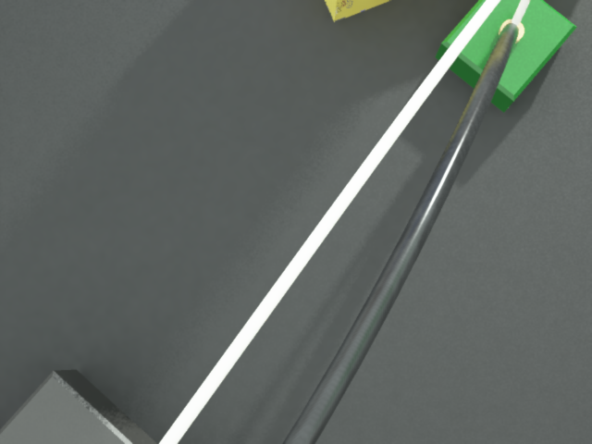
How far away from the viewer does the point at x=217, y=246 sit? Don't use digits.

Forty-six centimetres

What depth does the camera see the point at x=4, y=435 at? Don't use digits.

Forty centimetres

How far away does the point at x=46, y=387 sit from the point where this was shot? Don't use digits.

Forty centimetres

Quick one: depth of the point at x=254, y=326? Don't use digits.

Twenty-seven centimetres

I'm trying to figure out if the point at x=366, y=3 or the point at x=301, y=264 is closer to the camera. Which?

The point at x=301, y=264

